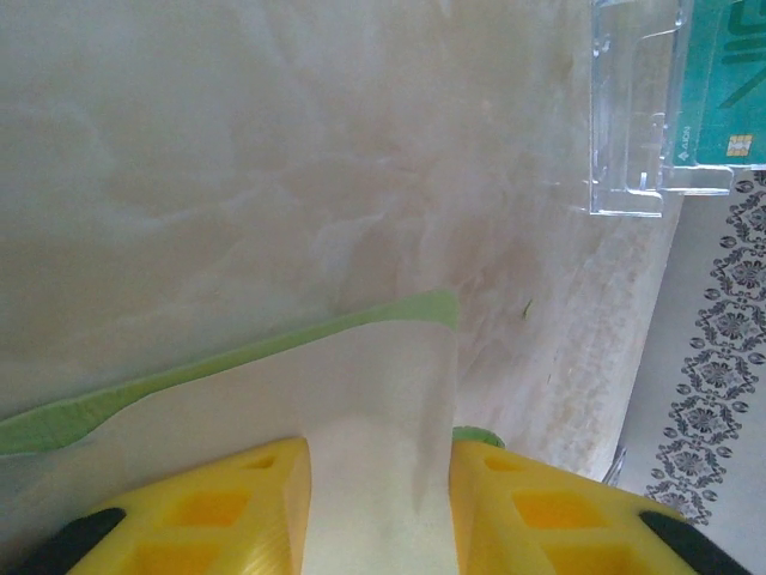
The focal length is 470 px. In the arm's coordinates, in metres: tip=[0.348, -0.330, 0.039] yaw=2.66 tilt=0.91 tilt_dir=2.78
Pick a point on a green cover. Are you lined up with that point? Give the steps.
Green cover: pixel (46, 428)
Spot straight below the gripper: (308, 425)
Offset right in the picture ≈ -0.047 m
Offset up in the picture ≈ 0.024 m
Picture right, in the arm's axes = (cos(yaw), sin(yaw)) = (cos(2.66), sin(2.66)) = (-0.886, 0.463)
Picture up, in the arm's axes = (-sin(yaw), cos(yaw)) = (-0.463, -0.886)
Move = offset right × picture right + offset up × picture up = -0.047 × (-0.886, 0.463) + 0.024 × (-0.463, -0.886) = (0.031, -0.043) m
Target = tip + move = (0.348, -0.330) + (0.031, -0.043) = (0.379, -0.373) m
Distance to move = √(0.031² + (-0.043)²) = 0.053 m
Lined up (within 0.02 m)? 0.053 ≥ 0.02, so no
